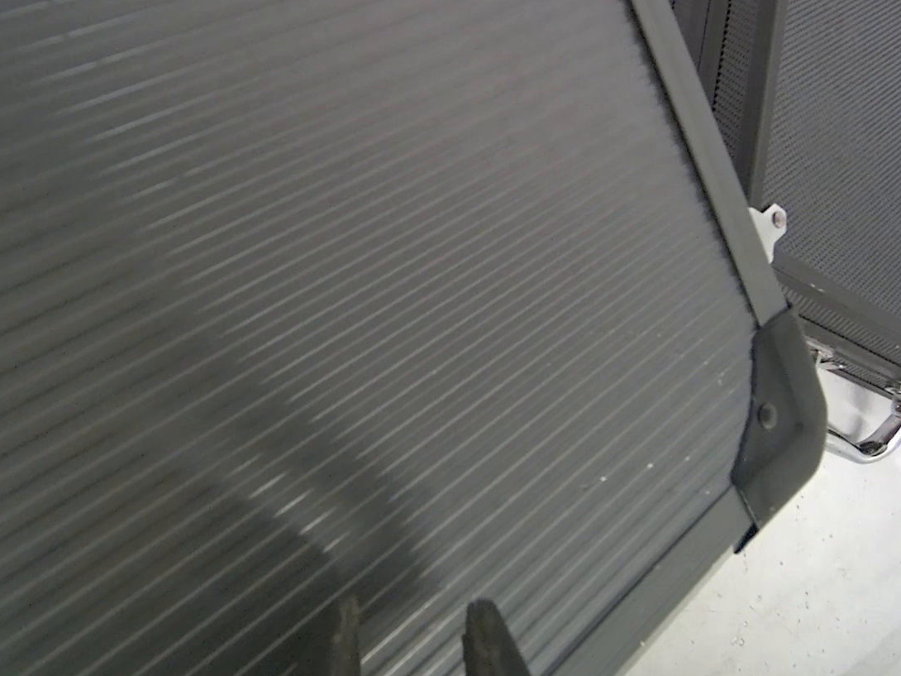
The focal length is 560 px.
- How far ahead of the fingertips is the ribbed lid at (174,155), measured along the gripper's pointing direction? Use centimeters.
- 3.2 cm
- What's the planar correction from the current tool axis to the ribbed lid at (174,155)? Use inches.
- 1.4 in to the left and 2.7 in up
